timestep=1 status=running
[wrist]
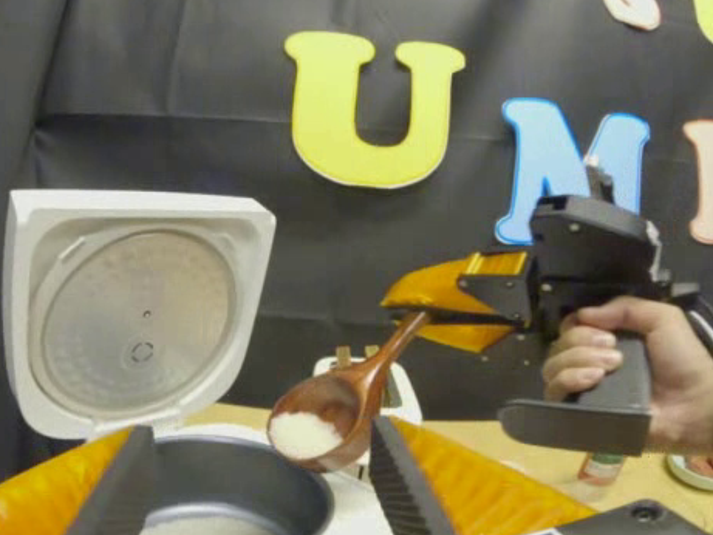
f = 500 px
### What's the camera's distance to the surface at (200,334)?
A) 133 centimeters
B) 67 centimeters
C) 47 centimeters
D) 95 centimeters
C) 47 centimeters

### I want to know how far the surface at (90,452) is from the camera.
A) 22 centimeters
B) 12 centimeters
B) 12 centimeters

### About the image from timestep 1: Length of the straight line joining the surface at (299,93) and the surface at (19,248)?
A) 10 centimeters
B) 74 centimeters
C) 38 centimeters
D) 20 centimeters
B) 74 centimeters

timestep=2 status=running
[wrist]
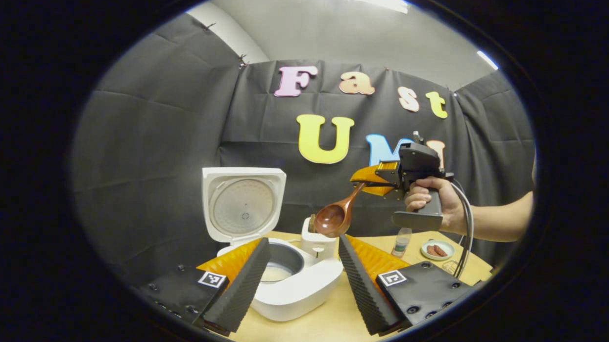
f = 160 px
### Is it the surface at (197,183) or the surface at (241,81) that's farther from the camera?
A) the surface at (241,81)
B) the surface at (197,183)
A) the surface at (241,81)

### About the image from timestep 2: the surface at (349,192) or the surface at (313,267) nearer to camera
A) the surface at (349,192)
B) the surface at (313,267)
B) the surface at (313,267)

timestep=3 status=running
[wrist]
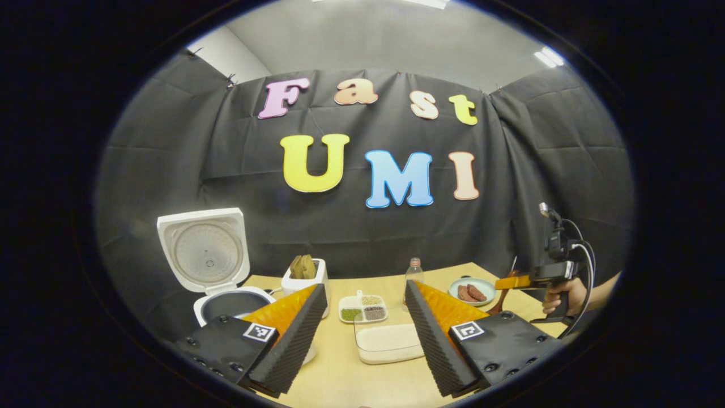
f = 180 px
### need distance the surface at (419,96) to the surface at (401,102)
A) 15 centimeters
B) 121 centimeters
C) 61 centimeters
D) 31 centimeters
A) 15 centimeters

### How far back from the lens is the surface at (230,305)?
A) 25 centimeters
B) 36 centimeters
B) 36 centimeters

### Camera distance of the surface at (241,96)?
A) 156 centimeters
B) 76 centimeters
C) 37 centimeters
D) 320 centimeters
B) 76 centimeters

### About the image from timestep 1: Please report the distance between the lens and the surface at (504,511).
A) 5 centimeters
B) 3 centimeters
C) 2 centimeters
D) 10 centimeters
D) 10 centimeters

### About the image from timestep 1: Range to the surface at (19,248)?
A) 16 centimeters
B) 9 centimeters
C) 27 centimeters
C) 27 centimeters

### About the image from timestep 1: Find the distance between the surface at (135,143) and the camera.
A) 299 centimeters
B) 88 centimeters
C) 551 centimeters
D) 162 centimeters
B) 88 centimeters

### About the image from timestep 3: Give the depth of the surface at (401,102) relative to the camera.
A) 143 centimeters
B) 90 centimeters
B) 90 centimeters

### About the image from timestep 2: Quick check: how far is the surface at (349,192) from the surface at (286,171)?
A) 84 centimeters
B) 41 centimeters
B) 41 centimeters

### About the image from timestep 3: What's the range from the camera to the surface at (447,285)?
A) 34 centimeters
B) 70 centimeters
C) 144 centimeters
B) 70 centimeters

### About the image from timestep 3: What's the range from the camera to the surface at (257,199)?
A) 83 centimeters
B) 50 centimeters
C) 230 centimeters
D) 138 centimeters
A) 83 centimeters

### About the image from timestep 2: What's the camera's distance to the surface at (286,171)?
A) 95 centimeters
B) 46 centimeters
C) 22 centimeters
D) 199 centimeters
A) 95 centimeters

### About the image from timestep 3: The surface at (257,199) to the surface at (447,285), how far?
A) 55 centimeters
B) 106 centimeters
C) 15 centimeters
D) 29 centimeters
B) 106 centimeters

